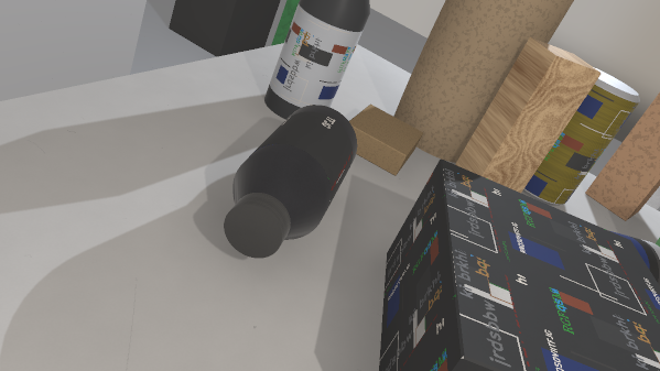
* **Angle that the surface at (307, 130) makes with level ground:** 9°
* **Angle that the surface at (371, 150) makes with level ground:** 90°
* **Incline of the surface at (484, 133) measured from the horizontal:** 90°
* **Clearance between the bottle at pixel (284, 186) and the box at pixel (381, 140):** 6.4 cm
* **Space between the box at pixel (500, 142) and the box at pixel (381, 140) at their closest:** 3.9 cm
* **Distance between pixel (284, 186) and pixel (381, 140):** 17.2 cm
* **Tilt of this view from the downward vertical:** 61°
